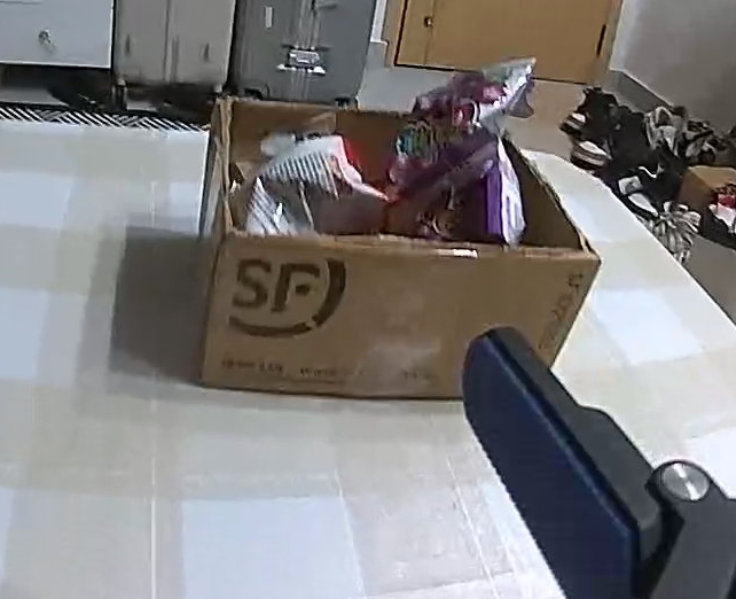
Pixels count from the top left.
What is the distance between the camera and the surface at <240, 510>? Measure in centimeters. 34.7
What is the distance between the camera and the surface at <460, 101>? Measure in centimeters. 40.9
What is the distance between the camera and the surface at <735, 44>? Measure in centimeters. 249.9
